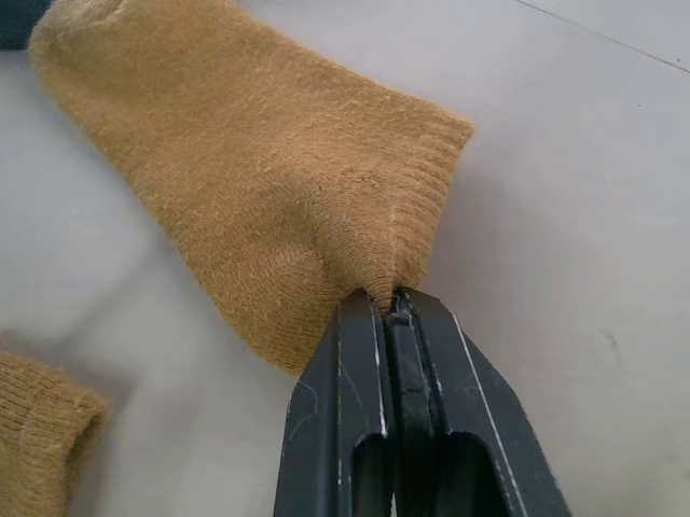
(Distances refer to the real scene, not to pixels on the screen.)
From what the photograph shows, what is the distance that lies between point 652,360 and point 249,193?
0.117 meters

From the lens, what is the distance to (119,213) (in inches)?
5.31

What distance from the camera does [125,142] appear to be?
0.427ft

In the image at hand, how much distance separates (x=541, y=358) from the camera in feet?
0.367

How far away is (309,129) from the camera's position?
0.121 meters

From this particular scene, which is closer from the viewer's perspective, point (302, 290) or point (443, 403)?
point (443, 403)

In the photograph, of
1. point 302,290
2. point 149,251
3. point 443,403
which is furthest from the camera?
point 149,251

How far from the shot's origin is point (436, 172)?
0.107m

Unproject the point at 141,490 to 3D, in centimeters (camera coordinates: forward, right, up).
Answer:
(10.1, -4.8, -5.6)

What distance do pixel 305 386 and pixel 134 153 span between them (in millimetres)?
100

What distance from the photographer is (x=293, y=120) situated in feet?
0.409

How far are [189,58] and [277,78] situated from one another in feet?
0.105

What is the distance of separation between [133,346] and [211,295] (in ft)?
0.098

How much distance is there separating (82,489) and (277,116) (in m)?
0.110

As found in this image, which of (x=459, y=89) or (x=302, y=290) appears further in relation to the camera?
(x=459, y=89)

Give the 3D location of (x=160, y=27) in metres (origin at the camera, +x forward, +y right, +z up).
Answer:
(0.140, -0.060, 0.077)

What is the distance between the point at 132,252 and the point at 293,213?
0.057 meters

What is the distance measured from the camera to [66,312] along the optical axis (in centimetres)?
12.2

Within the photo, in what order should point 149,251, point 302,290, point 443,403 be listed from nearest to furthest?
point 443,403 < point 302,290 < point 149,251

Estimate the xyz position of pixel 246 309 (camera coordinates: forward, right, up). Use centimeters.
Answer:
(10.3, -2.3, -1.2)

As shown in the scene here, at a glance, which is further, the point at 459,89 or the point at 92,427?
the point at 459,89

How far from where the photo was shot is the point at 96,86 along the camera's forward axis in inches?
5.48

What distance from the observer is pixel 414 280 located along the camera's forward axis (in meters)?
0.094
